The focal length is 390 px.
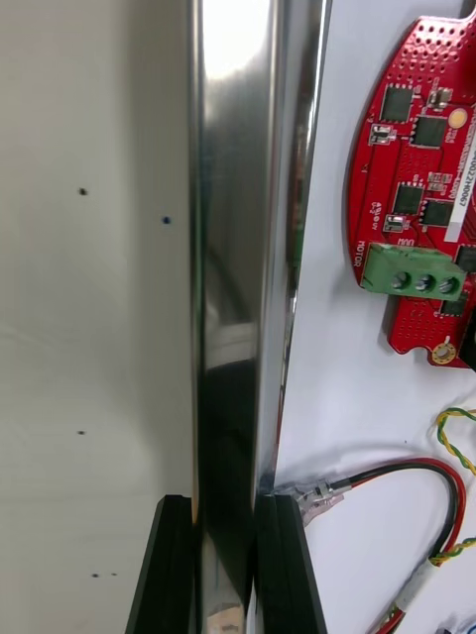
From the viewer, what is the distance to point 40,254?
0.115 metres

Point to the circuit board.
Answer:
(416,189)
